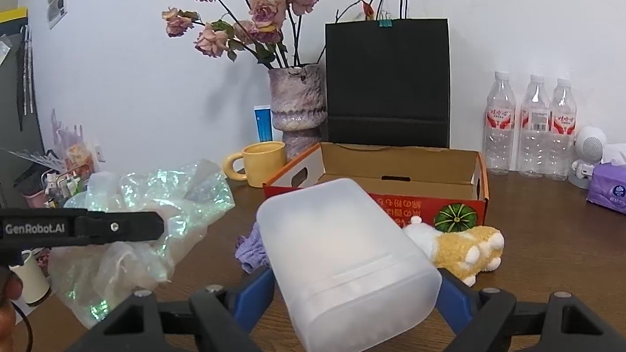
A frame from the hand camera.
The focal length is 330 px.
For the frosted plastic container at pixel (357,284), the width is 0.054 meters.
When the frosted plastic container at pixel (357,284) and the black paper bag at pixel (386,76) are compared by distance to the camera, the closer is the frosted plastic container.
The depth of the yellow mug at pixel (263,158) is 0.656 meters.
